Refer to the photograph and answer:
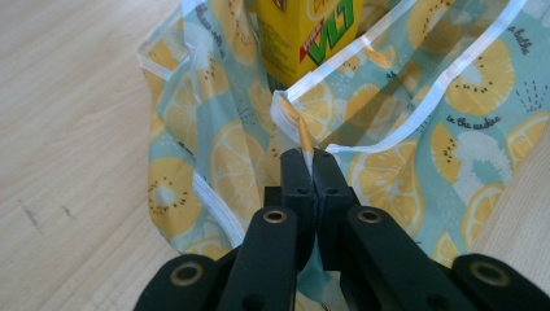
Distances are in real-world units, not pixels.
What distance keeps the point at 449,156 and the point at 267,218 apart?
121 millimetres

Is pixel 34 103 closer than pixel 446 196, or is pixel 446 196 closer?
pixel 446 196

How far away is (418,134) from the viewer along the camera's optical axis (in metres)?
0.147

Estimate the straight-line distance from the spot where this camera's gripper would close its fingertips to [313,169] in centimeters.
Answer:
1.8

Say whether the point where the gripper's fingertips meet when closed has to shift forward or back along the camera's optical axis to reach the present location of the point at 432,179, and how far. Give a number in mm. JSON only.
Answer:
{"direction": "forward", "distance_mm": 30}

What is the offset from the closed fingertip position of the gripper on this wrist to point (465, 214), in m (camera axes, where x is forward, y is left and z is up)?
(0.023, -0.083, -0.021)

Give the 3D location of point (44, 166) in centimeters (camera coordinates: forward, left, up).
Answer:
(22.8, 18.8, -0.9)

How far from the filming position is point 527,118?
0.500 feet

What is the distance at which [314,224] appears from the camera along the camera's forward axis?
8.5 cm

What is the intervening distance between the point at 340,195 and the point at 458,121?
4.49 inches

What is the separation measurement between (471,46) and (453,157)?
0.218 ft

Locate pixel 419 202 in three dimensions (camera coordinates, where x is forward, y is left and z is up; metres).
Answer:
(0.142, -0.073, -0.024)

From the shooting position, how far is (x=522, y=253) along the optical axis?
0.179m

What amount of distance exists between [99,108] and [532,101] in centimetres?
31.3

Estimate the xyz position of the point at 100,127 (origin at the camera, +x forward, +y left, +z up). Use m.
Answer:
(0.241, 0.151, 0.024)

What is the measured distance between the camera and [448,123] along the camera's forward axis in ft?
0.503

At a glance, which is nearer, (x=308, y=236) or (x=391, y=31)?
(x=308, y=236)

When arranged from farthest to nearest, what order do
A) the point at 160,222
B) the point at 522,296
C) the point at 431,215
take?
1. the point at 160,222
2. the point at 431,215
3. the point at 522,296

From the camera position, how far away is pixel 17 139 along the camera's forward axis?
0.791ft

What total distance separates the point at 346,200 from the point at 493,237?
16.8 cm

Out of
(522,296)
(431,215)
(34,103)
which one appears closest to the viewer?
(522,296)

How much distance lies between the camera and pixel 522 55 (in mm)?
149

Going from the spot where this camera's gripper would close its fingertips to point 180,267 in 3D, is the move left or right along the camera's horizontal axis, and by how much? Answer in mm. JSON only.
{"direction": "left", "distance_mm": 29}

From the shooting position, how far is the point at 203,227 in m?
0.179

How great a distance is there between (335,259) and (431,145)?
105mm

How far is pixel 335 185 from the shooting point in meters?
0.083

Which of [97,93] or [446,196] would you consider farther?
[97,93]
